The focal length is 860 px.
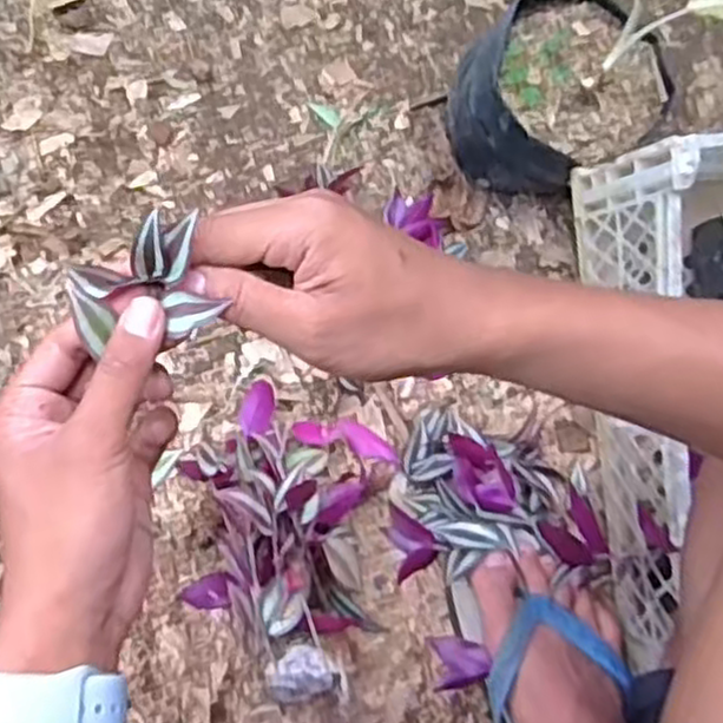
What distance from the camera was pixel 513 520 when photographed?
0.711 meters

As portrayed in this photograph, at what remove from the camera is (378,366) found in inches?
13.85

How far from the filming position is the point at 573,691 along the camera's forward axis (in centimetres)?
64.8

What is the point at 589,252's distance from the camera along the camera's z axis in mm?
714

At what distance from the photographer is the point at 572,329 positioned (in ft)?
1.141

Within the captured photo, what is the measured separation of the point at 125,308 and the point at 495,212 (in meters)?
0.514

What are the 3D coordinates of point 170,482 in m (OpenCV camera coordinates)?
(-0.144, 0.086, 0.635)

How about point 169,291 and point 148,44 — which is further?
point 148,44

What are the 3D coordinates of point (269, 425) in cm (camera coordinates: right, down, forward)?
(-7.7, 4.7, 69.2)

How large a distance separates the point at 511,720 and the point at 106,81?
0.612 meters

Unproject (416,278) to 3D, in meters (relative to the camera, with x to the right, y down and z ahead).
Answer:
(0.020, -0.035, 0.347)

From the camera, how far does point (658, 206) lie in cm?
62.8

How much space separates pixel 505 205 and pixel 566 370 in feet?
1.565

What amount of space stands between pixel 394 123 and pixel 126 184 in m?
0.260

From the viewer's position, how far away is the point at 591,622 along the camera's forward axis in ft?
2.283

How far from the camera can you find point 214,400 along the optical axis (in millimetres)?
705

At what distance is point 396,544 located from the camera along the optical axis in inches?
27.77

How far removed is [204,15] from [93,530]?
612 mm

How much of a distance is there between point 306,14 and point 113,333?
22.36 inches
